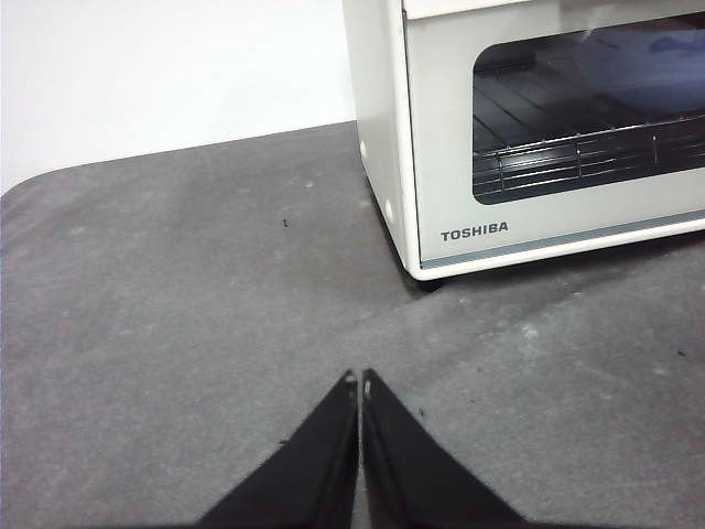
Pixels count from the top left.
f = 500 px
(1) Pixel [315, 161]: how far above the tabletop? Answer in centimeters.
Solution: 0.0 cm
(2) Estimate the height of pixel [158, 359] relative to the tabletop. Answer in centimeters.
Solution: 0.0 cm
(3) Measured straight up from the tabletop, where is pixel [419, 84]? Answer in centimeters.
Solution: 14.5 cm
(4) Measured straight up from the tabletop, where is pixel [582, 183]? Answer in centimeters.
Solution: 7.0 cm
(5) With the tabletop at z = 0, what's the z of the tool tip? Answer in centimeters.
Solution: 12.0 cm
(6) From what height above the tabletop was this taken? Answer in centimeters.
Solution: 21.2 cm
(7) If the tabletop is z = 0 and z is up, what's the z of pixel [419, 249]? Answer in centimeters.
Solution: 4.4 cm
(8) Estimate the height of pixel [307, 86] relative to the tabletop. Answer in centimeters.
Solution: 5.5 cm
